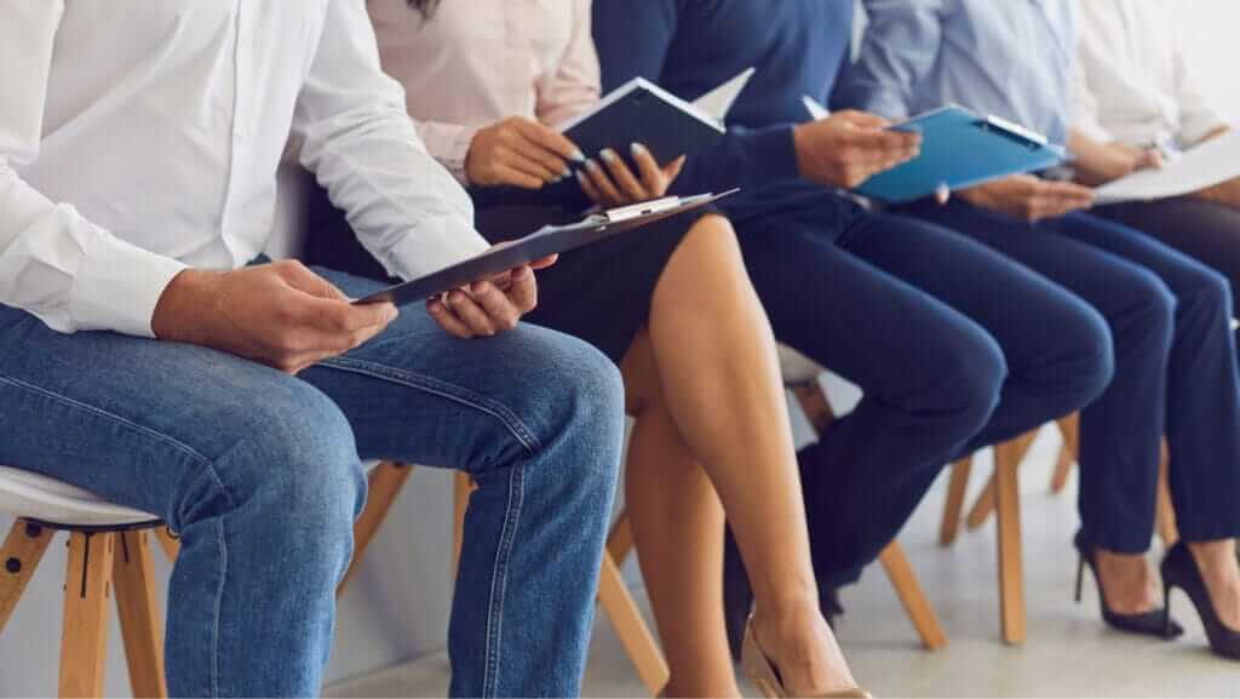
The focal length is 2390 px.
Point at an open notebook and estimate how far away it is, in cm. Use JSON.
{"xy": [656, 118], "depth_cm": 225.5}
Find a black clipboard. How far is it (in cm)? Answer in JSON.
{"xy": [539, 246], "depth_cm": 184.9}
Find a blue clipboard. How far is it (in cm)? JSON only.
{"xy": [962, 155], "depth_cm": 263.2}
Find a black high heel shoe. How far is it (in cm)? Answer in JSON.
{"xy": [1124, 620], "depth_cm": 284.8}
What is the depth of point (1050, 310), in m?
2.670
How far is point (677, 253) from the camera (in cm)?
222.5
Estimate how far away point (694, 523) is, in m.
2.283
